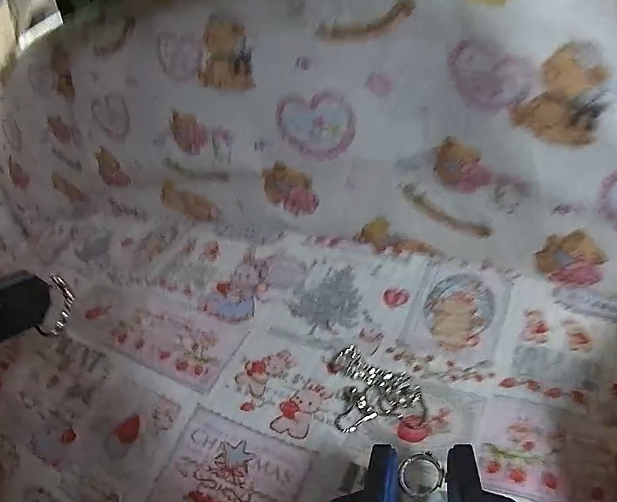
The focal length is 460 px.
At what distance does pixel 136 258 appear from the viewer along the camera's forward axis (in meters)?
0.253

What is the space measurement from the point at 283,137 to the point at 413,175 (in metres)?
0.059

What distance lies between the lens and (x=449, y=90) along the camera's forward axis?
14.7 centimetres

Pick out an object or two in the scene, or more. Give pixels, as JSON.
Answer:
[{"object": "silver ring", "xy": [421, 477]}, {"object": "small chain", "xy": [60, 304]}]

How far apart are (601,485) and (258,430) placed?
0.120 meters

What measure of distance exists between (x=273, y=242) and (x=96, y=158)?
0.471 feet

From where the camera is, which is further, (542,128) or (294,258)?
(294,258)

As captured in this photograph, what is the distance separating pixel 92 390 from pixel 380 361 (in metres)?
0.129

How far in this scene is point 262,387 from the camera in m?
0.169

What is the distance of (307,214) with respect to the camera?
0.726 feet

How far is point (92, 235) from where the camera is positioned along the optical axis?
0.960 ft

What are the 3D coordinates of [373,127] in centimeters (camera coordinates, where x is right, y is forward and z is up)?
(2.3, 17.4, 4.9)

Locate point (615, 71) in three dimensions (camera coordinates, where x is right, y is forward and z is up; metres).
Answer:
(0.088, 0.110, 0.061)

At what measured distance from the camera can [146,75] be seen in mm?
207

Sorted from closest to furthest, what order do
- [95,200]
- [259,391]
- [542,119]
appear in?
[542,119] < [259,391] < [95,200]

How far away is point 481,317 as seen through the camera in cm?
16.9

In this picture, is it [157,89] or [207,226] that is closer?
[157,89]

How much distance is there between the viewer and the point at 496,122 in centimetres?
14.5
